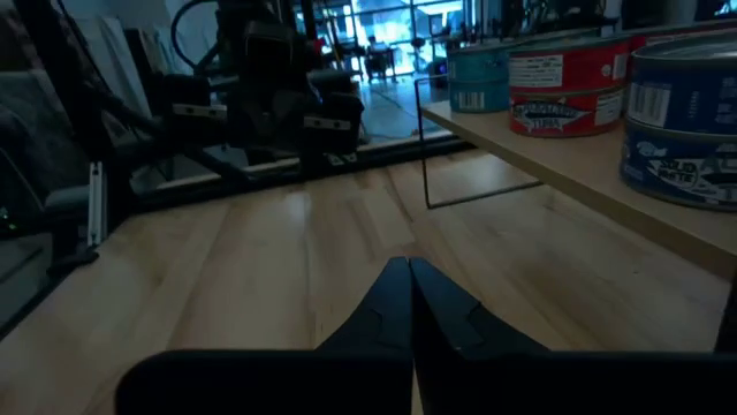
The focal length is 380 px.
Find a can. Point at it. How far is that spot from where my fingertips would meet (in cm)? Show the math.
Where the fingertips would meet: at (406, 273), depth: about 10.9 cm
Can: at (679, 165), depth: about 16.1 cm
Forward = object depth - fingertip depth = 16.1 - 10.9 = 5.2 cm
Right of the fingertips: about 12.4 cm
Down from the fingertips: about -3.8 cm
Straight-line distance = sqrt(forward^2 + right^2 + down^2) = sqrt(5.2^2 + 12.4^2 + (-3.8)^2) = 14.0 cm
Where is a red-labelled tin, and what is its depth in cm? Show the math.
Position in the image: (546, 114)
Edge pixels: (566, 94), (568, 137)
Size in the image = sqrt((568 - 566)^2 + (137 - 94)^2) = 43 px
True size: about 3.2 cm
Depth = focal length * true size / size in the image = 380 * 3.2 / 43 = 28.3 cm
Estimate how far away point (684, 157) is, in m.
0.159
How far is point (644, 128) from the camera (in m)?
0.174
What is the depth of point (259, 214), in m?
0.614
